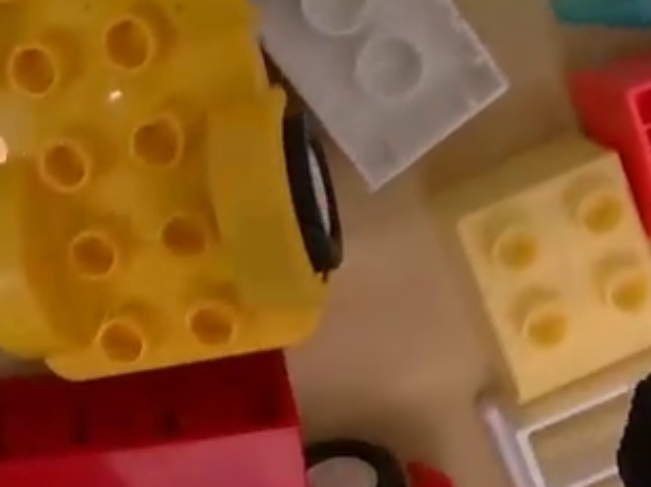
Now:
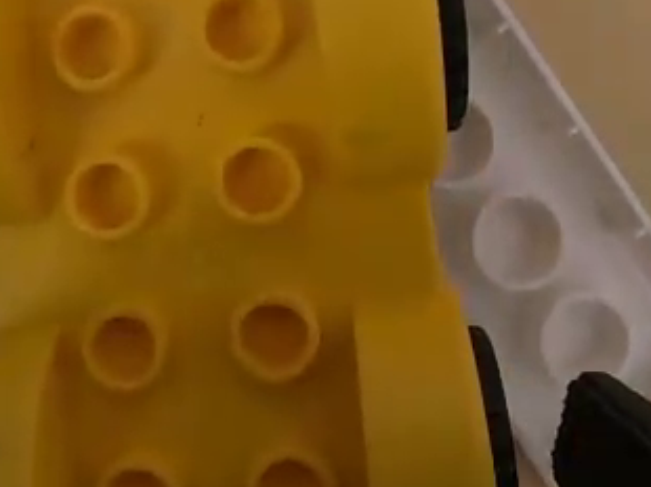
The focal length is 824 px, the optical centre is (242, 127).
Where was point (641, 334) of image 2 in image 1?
[430, 61]
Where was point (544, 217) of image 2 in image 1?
out of view
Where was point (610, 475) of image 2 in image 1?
on the gripper
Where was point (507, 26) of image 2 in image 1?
out of view
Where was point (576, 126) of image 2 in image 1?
out of view
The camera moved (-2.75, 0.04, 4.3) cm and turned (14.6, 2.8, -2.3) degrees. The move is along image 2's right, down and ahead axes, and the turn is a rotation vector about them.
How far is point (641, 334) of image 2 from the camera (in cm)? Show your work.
Match in image 1: (430, 61)
Lens distortion: small
Without the rotation = (430, 61) rotated by (-14.6, -2.8, 2.3) degrees = (388, 279)
Disparity in x = 388 - 641 = -253 px
Pixels from centre = 388 - 242 = 146 px
Depth = (focal length * move right - pixels from centre * move ahead) / disparity = (824 * (-2.75) - 146 * 4.3) / (-253) = (-2266 - 627.8) / (-253) = -2893.8 / (-253) = 11.4 cm
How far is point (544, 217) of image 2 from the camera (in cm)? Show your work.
Match in image 1: out of view, so can't triangulate
Estimated depth ~ 11.2 cm
